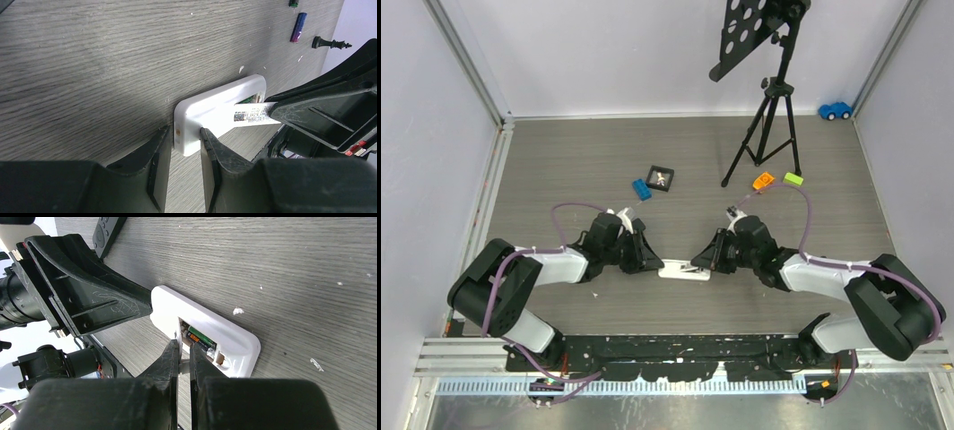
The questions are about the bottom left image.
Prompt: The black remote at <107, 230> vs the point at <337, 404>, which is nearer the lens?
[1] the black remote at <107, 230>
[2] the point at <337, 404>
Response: 2

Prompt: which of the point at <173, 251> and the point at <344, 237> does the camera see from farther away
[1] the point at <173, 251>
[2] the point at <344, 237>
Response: 1

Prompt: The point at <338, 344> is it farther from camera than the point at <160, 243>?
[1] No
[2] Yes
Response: 1

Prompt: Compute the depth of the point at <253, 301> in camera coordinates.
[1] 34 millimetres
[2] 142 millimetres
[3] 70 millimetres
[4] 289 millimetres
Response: 2

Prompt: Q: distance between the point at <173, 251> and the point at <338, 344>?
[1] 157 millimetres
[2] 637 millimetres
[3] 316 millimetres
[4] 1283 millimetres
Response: 1

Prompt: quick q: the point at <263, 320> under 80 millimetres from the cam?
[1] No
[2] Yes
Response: 1

